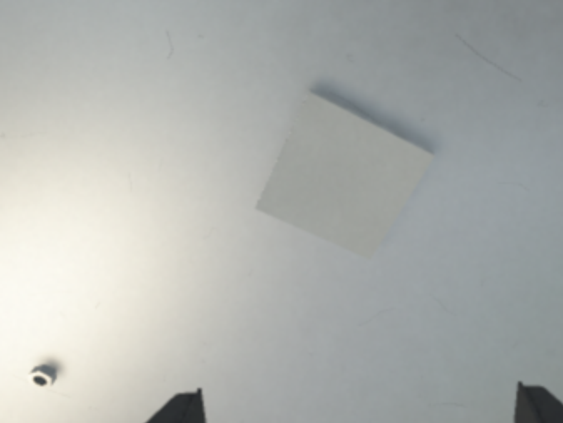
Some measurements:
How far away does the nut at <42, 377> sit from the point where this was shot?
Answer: 258 mm
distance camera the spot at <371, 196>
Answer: 189 mm
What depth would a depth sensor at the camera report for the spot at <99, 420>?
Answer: 269 mm
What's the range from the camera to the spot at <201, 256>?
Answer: 216 mm
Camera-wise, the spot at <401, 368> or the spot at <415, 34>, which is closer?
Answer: The spot at <415, 34>
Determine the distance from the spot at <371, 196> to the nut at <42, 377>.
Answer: 178 mm
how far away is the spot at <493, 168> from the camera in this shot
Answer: 182 mm
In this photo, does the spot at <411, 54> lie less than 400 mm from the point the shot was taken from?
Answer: Yes
